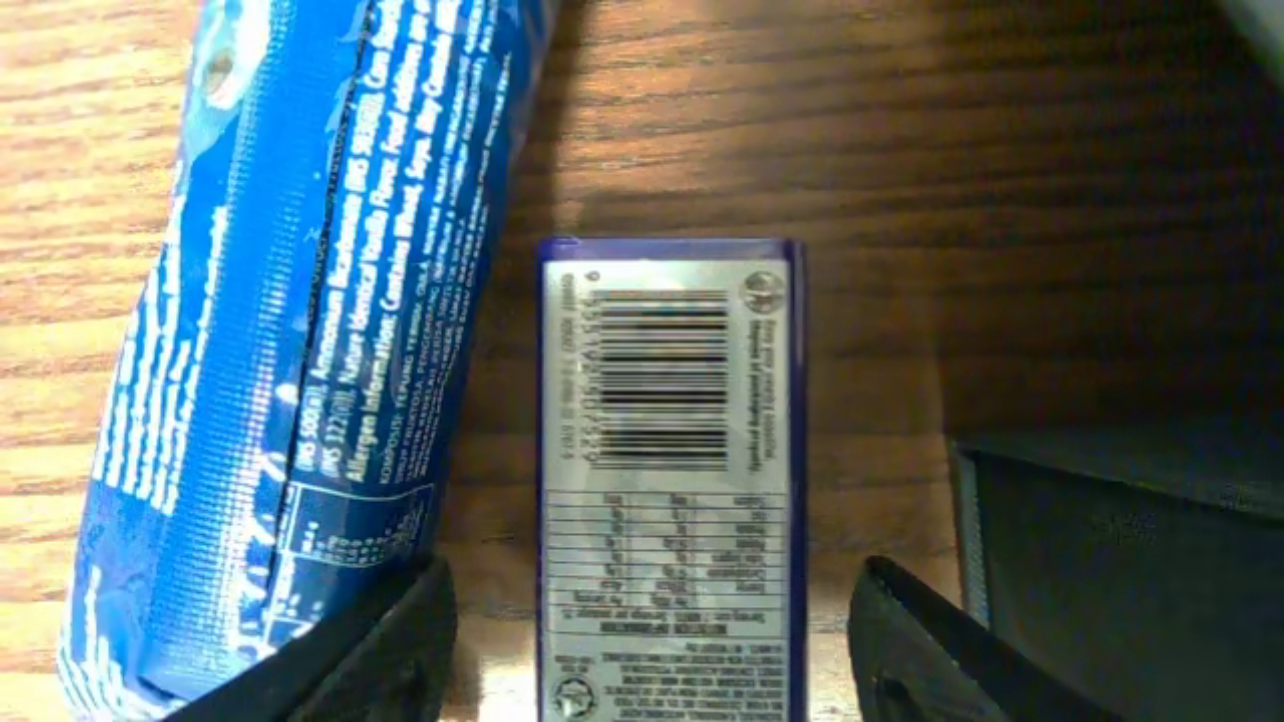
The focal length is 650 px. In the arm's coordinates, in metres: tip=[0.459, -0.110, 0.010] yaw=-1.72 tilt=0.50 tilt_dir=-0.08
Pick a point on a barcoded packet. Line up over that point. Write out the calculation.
Barcoded packet: pixel (673, 402)
Where the gripper would land: (641, 592)
Offset right in the picture ≈ 0.005 m
Offset up in the picture ≈ 0.028 m
Picture right, in the arm's axes = (cos(yaw), sin(yaw)) = (cos(-1.72), sin(-1.72)) = (-0.149, -0.989)
Picture up, in the arm's axes = (-sin(yaw), cos(yaw)) = (0.989, -0.149)
Move = offset right × picture right + offset up × picture up = 0.005 × (-0.149, -0.989) + 0.028 × (0.989, -0.149) = (0.027, -0.009) m
New position = tip + move = (0.459, -0.110) + (0.027, -0.009) = (0.486, -0.119) m
Length of the move = √(0.027² + (-0.009)²) = 0.028 m
Lined up before moving (within 0.02 m)? 0.028 ≥ 0.02, so no
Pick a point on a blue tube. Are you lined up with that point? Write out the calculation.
Blue tube: pixel (301, 362)
Where the gripper would land: (641, 592)
Offset right in the picture ≈ -0.039 m
Offset up in the picture ≈ 0.032 m
Picture right, in the arm's axes = (cos(yaw), sin(yaw)) = (cos(-1.72), sin(-1.72)) = (-0.149, -0.989)
Picture up, in the arm's axes = (-sin(yaw), cos(yaw)) = (0.989, -0.149)
Move = offset right × picture right + offset up × picture up = -0.039 × (-0.149, -0.989) + 0.032 × (0.989, -0.149) = (0.037, 0.034) m
New position = tip + move = (0.459, -0.110) + (0.037, 0.034) = (0.496, -0.076) m
Length of the move = √(0.037² + 0.034²) = 0.050 m
Lined up (within 0.02 m)? 0.050 ≥ 0.02, so no
